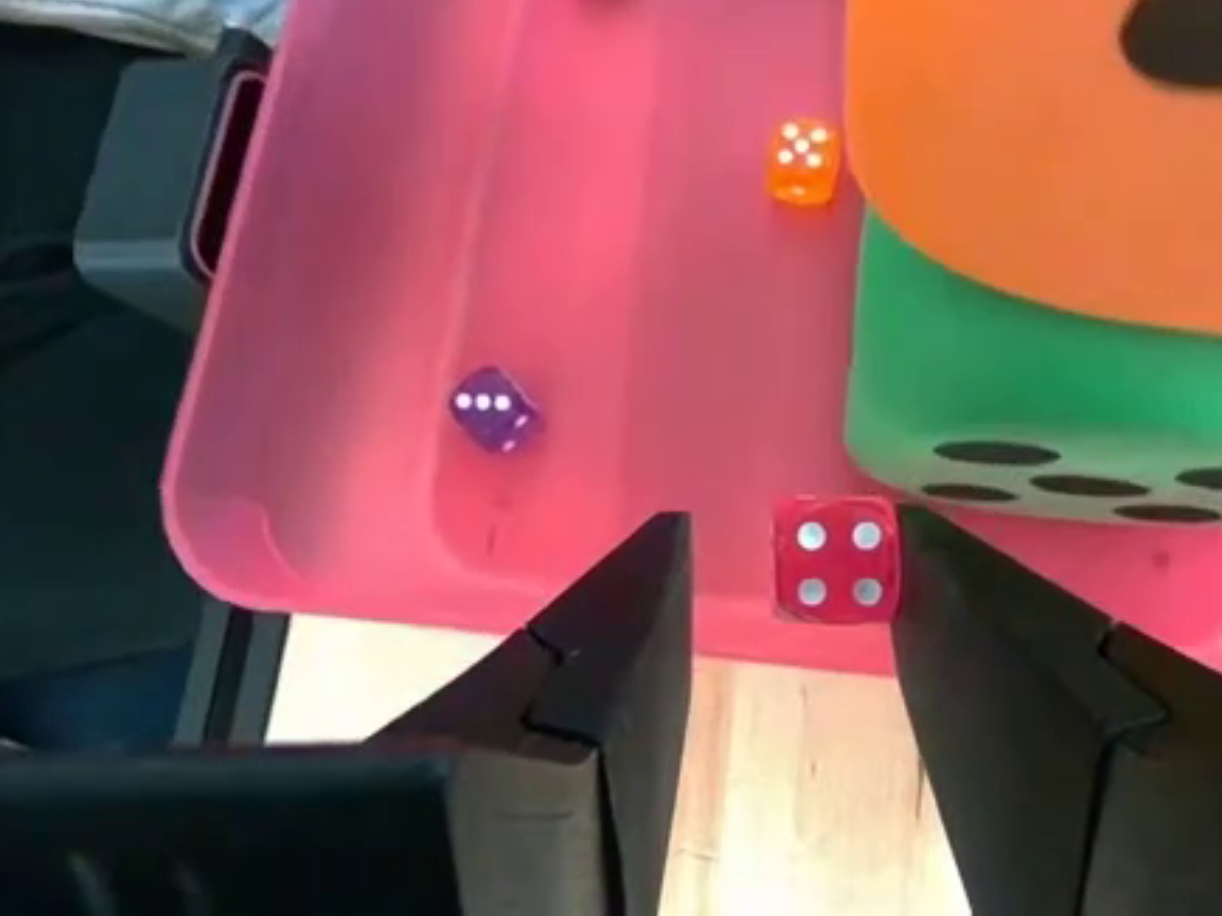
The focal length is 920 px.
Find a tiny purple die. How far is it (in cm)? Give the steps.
Position in the image: (490, 408)
Edges: (462, 380), (522, 439)
Apparent span = sqrt((522 - 462)^2 + (439 - 380)^2) = 84 px
Actual span: about 1.7 cm
Depth = focal length * actual span / apparent span = 920 * 1.7 / 84 = 18.6 cm
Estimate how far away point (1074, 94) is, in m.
0.066
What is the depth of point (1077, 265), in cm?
9.0
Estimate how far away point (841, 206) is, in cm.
19.9
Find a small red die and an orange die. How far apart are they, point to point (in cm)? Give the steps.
Small red die: pixel (832, 532), depth: about 10.4 cm
Orange die: pixel (810, 144), depth: about 19.5 cm
Difference in the image plane: about 7.0 cm
Depth difference = 19.5 - 10.4 = 9.1 cm
Distance = sqrt(difference in the image plane^2 + depth difference^2) = sqrt(7.0^2 + 9.1^2) = 11.5 cm
